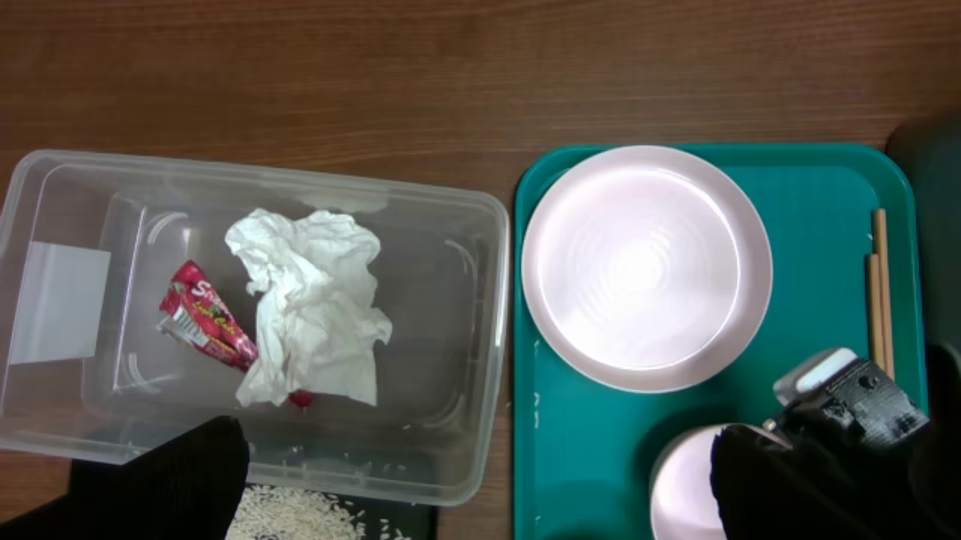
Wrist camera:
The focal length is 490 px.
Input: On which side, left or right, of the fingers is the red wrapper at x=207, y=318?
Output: left
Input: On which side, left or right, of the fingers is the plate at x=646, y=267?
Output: right
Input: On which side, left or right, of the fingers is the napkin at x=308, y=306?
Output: left
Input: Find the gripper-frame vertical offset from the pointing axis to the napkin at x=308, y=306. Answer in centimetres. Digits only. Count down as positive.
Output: 9.3
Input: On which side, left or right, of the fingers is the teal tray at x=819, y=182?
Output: right
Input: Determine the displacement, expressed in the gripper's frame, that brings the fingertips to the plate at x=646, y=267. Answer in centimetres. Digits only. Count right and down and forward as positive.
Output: 12.9, 9.4, 27.6
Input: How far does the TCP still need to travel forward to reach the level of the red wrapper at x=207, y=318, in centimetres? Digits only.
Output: 22.9
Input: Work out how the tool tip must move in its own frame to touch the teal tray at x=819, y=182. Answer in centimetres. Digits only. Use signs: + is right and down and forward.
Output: 27.0, 3.4, 30.9
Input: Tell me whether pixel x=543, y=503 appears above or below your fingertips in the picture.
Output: below
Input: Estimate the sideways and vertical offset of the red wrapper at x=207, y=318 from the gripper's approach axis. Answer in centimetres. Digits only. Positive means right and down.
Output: -19.8, 11.3
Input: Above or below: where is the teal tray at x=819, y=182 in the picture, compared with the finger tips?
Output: above
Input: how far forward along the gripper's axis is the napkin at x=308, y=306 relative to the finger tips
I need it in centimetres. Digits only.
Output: 21.2
